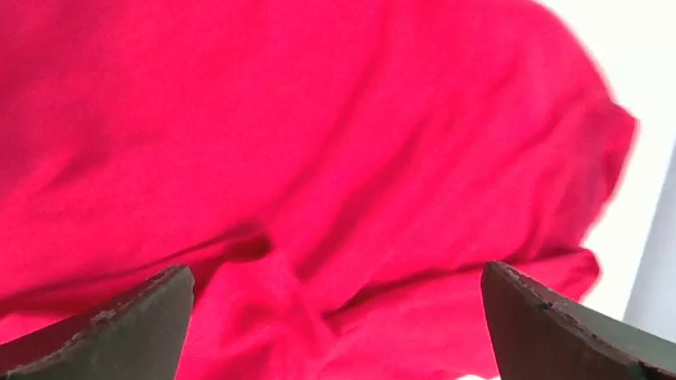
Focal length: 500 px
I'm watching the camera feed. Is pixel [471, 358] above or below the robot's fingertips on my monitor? below
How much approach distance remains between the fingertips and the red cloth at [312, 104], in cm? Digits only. 10.7
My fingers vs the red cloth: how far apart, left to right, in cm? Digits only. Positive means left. 1.1
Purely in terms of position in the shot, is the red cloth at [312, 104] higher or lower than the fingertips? higher
